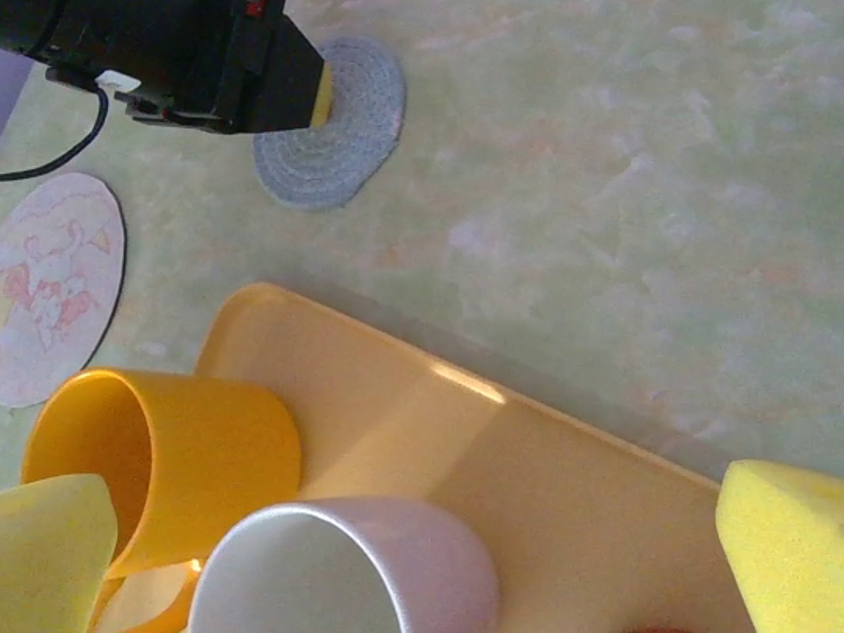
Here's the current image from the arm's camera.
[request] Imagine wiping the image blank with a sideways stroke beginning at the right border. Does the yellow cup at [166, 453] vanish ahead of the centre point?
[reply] no
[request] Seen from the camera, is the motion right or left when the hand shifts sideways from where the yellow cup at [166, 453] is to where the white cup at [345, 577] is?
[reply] right
